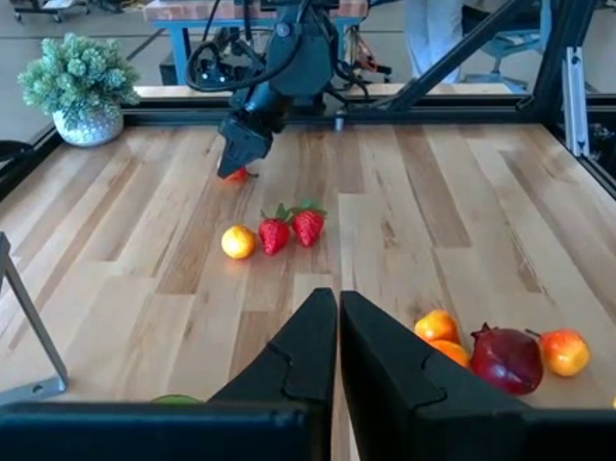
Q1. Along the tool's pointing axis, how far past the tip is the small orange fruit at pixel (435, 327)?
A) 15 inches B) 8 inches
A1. B)

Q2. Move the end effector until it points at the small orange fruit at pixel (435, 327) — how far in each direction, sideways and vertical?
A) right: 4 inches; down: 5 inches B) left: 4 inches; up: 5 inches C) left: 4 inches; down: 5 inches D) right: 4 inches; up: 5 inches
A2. A)

